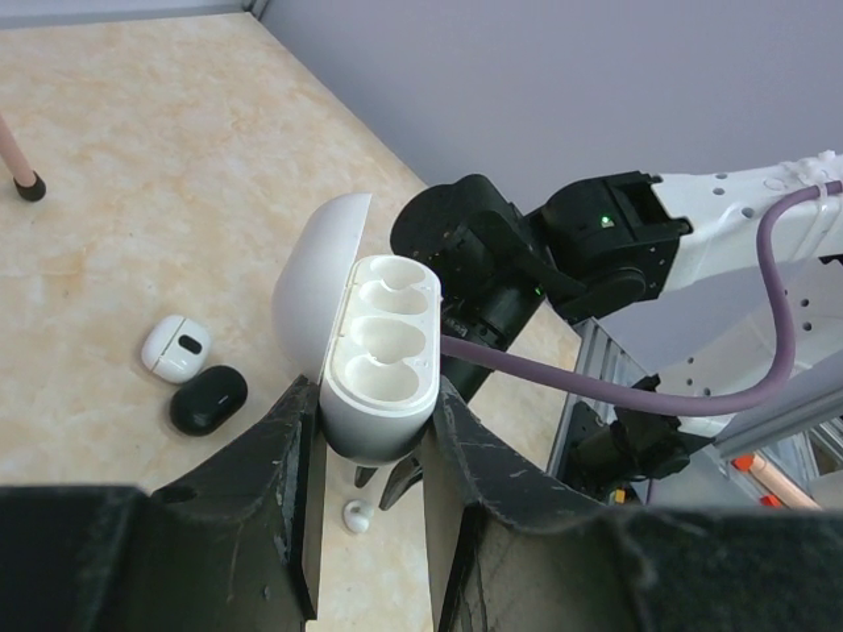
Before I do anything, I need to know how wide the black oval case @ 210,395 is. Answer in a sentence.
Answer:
I'd put it at 3.9 centimeters.
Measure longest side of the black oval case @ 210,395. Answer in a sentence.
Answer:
That's around 6.3 centimeters.
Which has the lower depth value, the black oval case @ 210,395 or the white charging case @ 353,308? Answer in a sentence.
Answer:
The white charging case is the nearer one.
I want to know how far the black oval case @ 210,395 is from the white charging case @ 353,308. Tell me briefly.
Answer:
Best guess: 31.9 centimeters.
